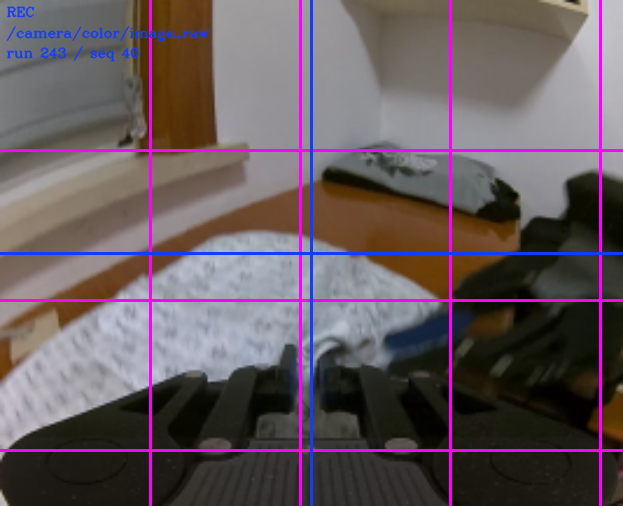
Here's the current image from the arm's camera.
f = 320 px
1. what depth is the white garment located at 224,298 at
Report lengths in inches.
around 9.0 inches
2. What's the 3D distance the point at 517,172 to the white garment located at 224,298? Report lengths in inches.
around 31.1 inches
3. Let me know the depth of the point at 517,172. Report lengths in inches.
around 26.6 inches
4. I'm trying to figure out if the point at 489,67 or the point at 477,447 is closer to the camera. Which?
the point at 477,447
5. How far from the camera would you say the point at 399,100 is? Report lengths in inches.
around 31.0 inches
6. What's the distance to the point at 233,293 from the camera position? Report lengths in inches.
around 9.1 inches
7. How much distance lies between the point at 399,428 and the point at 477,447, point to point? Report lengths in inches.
around 0.7 inches
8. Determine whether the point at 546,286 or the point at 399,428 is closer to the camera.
the point at 399,428
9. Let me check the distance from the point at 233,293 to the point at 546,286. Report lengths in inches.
around 8.4 inches
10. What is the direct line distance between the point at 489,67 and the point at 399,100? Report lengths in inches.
around 10.9 inches
